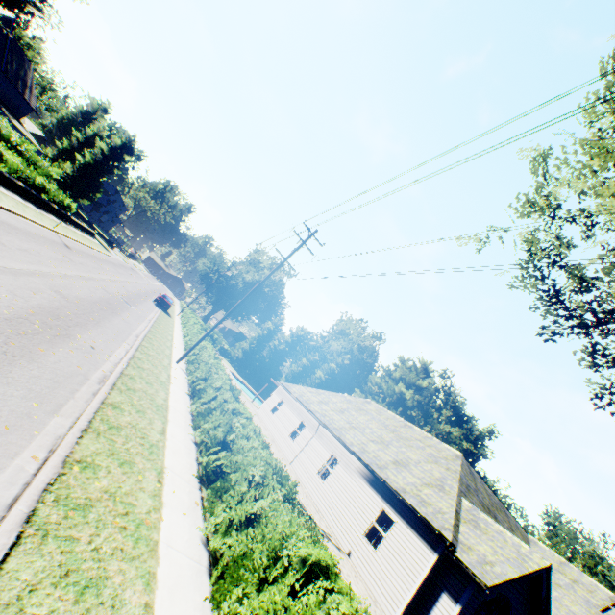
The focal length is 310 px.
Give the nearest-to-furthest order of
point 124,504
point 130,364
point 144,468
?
point 124,504
point 144,468
point 130,364

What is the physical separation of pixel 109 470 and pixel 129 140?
201ft

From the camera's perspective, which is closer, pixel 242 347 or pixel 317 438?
pixel 317 438

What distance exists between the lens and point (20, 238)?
13.3 meters

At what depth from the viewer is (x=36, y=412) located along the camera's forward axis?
17.5ft

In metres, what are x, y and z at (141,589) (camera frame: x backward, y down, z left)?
(-4.01, 3.68, 2.16)

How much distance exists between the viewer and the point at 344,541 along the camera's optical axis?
14.2m

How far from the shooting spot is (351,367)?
70875 mm

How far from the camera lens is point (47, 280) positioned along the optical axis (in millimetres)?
11617

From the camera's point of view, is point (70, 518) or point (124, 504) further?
point (124, 504)

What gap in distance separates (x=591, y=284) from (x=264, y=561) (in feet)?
39.1

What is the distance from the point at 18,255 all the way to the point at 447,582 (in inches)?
775

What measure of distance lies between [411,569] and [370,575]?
6.03ft

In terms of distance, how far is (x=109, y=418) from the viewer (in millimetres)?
6820

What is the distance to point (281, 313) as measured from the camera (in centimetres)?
7769

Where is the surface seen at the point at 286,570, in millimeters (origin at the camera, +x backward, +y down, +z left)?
(-4762, 4070, 320)

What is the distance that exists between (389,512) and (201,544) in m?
10.9

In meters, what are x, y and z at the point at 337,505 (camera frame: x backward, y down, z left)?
(-15.80, 10.20, -1.56)

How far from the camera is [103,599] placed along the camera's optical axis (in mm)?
3523

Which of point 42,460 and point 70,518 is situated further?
point 42,460

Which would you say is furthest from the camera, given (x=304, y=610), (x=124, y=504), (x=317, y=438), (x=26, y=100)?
(x=26, y=100)

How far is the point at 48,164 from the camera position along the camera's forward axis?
1037 inches

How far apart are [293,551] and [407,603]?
10109mm
